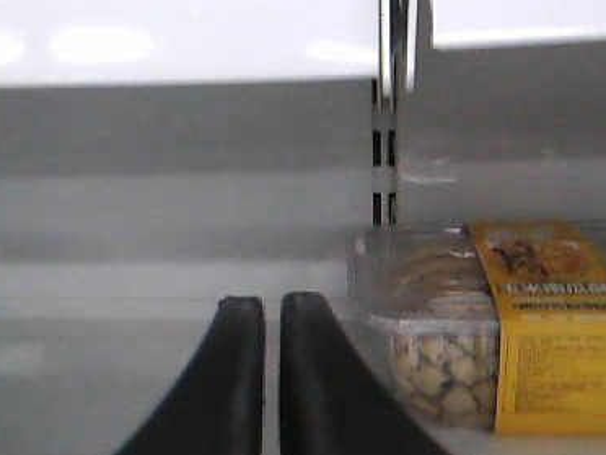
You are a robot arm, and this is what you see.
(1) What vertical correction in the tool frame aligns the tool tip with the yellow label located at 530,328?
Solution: Shift 18.3 centimetres down.
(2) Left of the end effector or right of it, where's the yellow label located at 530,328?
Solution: Right, as far as I can tell.
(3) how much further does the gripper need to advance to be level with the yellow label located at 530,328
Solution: 28.5 centimetres from the fingertips.
